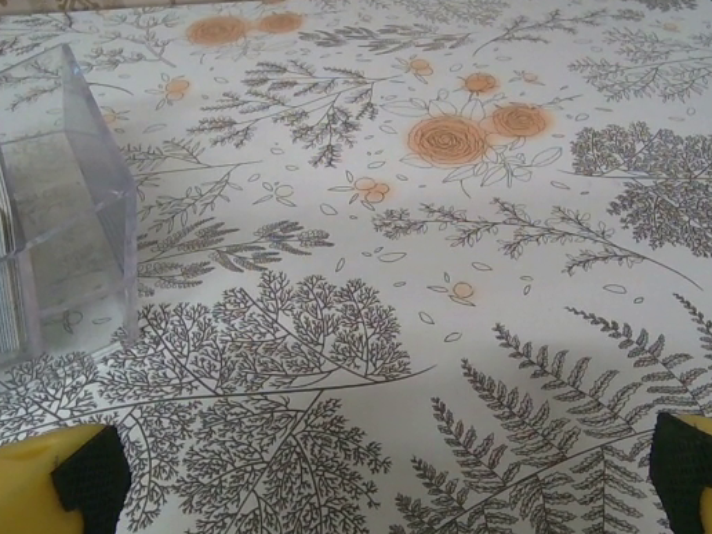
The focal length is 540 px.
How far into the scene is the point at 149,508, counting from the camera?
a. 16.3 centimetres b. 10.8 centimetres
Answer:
a
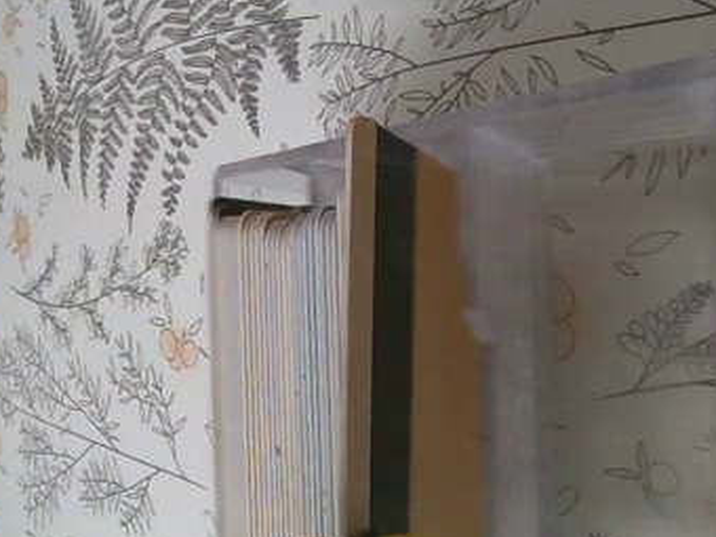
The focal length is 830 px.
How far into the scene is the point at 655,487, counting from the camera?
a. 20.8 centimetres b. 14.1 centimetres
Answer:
b
